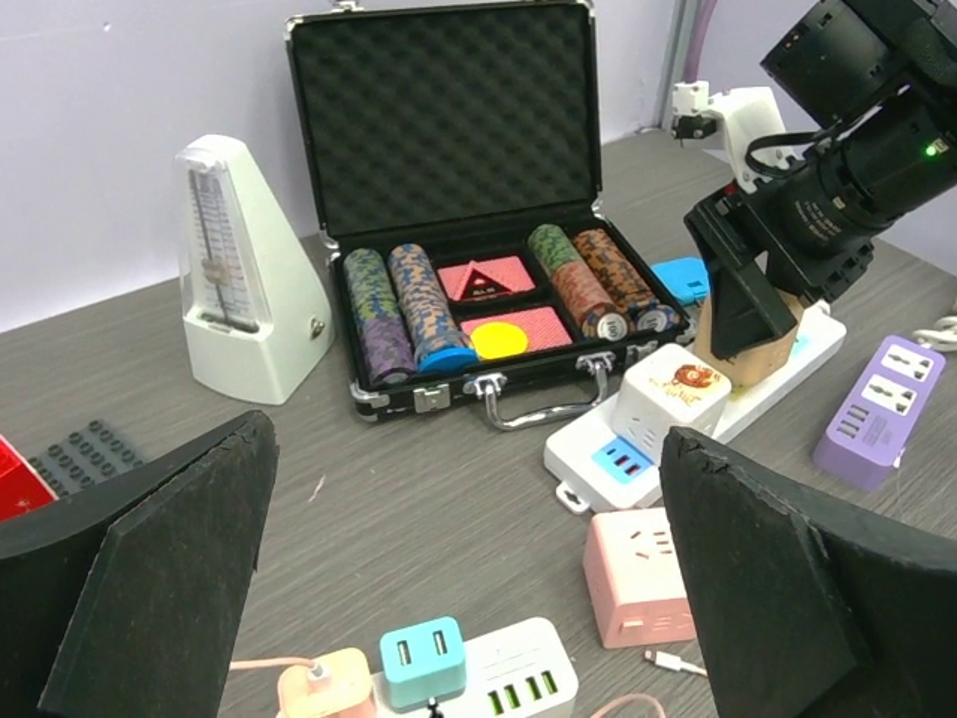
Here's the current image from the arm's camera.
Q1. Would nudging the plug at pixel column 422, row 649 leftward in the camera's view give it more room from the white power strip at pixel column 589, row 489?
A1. yes

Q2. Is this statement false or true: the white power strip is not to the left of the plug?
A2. true

